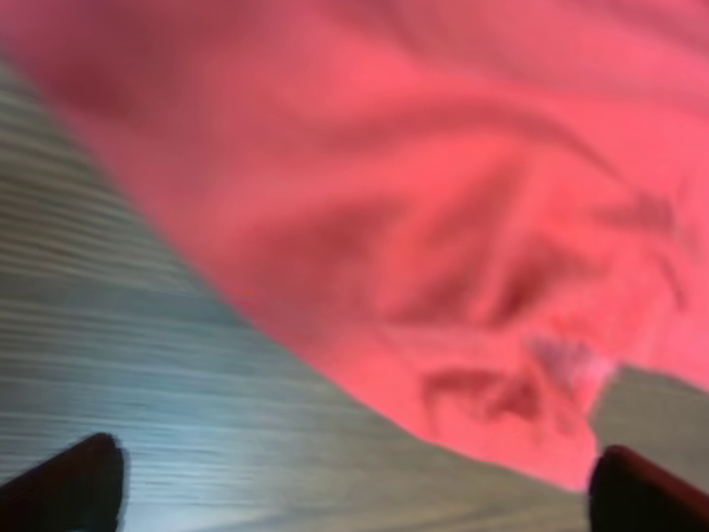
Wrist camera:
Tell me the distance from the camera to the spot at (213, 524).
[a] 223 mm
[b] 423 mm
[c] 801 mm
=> [a]
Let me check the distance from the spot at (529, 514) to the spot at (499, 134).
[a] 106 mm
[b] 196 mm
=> [b]
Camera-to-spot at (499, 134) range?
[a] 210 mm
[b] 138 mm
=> [a]
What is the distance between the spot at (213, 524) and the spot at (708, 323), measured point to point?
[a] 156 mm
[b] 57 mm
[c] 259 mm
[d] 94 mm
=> [c]
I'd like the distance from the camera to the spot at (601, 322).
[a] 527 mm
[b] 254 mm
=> [b]
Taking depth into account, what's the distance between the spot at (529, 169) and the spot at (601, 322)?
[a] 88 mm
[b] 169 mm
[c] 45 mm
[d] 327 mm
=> [a]
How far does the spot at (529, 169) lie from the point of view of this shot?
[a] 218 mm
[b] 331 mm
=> [a]
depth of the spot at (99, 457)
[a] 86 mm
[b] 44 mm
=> [a]
